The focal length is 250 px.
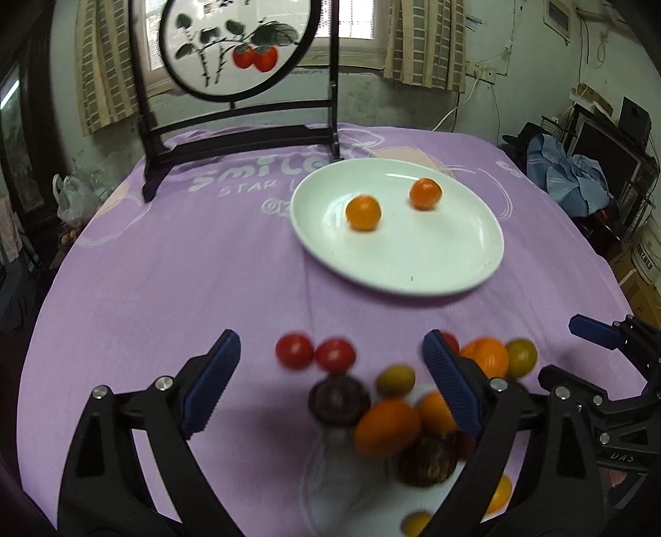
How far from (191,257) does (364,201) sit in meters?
0.204

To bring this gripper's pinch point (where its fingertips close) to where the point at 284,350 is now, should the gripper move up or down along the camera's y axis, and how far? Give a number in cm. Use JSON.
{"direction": "down", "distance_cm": 2.8}

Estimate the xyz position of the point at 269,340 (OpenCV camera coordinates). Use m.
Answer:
(-0.050, 0.064, 0.198)

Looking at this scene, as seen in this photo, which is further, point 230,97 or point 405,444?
point 230,97

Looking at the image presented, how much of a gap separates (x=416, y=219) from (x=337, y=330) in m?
0.180

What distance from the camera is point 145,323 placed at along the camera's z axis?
0.195 meters

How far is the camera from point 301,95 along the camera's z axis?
2.784 feet

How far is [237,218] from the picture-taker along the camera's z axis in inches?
11.75

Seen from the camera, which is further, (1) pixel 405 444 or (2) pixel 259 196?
(2) pixel 259 196

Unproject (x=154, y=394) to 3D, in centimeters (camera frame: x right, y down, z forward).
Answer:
(-5.8, 4.4, 6.0)

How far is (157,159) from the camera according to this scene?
0.367m

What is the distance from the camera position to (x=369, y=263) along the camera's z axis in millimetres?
253

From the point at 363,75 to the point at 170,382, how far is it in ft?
3.584

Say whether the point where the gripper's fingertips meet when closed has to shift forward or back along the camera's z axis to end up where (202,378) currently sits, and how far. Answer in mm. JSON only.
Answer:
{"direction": "back", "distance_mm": 56}

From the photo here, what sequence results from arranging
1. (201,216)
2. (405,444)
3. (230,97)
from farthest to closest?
(230,97) → (201,216) → (405,444)

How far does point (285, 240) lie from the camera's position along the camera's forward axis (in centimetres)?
27.4

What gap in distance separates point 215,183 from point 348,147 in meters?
0.255

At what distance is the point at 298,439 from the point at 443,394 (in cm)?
11.5

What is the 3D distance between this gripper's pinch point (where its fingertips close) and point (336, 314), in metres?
0.088

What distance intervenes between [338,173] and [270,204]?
0.105 meters

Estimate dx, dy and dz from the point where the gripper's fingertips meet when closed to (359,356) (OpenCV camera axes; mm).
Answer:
(23, 40, 61)

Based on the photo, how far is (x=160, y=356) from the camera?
0.577 feet

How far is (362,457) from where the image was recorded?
137 millimetres

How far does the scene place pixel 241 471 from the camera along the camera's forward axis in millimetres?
124

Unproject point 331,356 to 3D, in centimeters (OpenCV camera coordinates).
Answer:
(0.0, 6.7, 17.1)

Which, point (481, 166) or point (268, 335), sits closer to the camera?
point (268, 335)

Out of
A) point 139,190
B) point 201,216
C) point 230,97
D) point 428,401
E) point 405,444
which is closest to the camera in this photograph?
point 405,444
